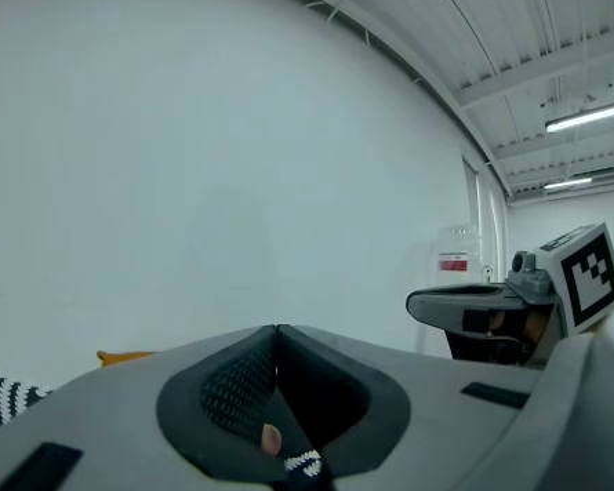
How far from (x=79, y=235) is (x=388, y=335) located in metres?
1.39

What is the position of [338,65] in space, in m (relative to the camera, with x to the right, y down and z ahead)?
(0.227, -1.054, 0.988)

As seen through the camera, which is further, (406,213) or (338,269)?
(406,213)

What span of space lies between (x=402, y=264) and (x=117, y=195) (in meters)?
1.33

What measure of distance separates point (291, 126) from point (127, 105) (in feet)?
2.04

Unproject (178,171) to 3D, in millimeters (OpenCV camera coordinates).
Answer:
(-389, -224, 537)

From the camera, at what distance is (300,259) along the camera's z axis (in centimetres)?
78.4

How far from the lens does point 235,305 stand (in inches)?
25.14

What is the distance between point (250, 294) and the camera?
2.194 ft

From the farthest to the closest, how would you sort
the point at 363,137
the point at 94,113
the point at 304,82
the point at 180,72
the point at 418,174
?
the point at 418,174, the point at 363,137, the point at 304,82, the point at 180,72, the point at 94,113

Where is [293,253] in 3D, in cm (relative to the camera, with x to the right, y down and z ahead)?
(-5.0, 2.8, 76.7)

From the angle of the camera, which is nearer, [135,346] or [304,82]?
[135,346]

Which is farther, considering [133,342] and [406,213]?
[406,213]

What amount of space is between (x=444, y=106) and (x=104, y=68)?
9.933ft

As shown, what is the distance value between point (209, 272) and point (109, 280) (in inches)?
11.56

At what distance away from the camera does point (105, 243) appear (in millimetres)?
419

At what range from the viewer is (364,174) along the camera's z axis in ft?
3.35

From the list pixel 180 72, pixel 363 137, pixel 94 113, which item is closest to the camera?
pixel 94 113

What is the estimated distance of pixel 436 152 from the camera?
64.53 inches

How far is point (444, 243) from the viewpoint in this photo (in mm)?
1222

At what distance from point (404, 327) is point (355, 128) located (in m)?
1.16

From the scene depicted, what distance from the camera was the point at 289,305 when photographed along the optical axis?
75.2cm

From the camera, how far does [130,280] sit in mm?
460
